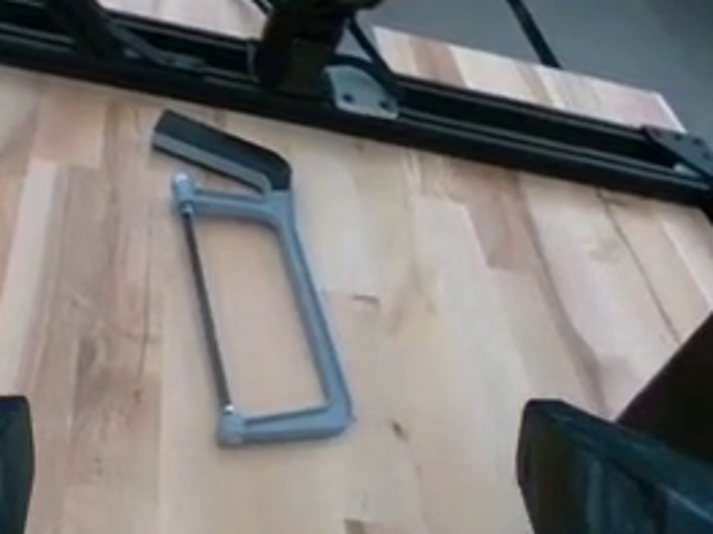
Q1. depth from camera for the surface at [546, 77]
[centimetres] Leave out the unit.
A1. 86.9

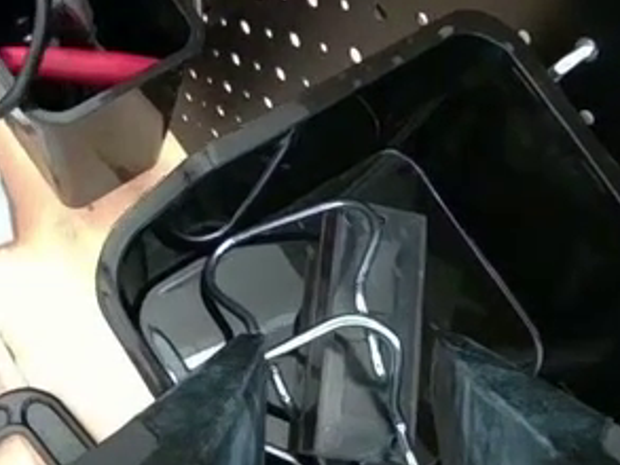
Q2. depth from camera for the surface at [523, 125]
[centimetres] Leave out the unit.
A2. 16.8

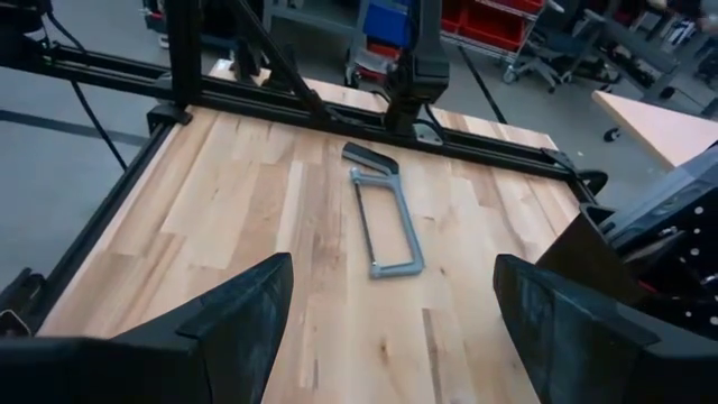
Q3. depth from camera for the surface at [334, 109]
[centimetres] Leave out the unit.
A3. 66.8

